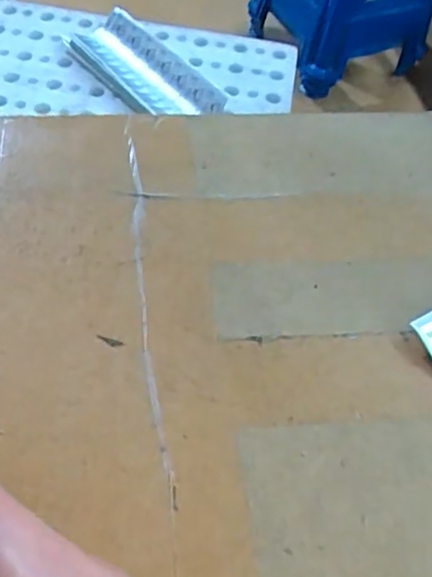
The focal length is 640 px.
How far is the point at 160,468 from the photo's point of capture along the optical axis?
326 mm

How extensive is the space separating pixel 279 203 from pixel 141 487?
210 millimetres

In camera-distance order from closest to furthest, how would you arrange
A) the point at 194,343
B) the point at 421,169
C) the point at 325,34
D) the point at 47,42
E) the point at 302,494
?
the point at 302,494 < the point at 194,343 < the point at 421,169 < the point at 47,42 < the point at 325,34

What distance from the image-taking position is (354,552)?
1.041ft

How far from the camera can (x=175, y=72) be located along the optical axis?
101.3 centimetres

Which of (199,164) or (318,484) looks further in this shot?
(199,164)

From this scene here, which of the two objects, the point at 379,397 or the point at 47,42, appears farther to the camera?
the point at 47,42

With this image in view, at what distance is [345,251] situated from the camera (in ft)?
1.37

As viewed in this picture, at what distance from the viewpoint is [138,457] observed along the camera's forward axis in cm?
32.8

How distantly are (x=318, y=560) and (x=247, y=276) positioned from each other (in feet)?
0.53

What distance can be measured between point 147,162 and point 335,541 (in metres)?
0.27

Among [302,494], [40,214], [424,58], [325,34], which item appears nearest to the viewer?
[302,494]

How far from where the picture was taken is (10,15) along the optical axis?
111.8 cm

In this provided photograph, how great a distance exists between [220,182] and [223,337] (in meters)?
0.12

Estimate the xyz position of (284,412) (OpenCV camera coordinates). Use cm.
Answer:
(3.6, 6.5, 35.3)

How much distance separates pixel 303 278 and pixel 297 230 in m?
0.04

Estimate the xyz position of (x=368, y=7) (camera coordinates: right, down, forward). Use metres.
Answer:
(0.389, -0.717, 1.608)

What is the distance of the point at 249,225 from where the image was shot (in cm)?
42.3

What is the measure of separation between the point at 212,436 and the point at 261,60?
0.89 meters

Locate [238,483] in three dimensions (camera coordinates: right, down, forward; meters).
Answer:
(0.011, 0.095, 0.325)

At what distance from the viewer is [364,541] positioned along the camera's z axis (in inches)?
12.63

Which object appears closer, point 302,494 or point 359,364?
point 302,494

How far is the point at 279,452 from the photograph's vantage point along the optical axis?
1.111 ft
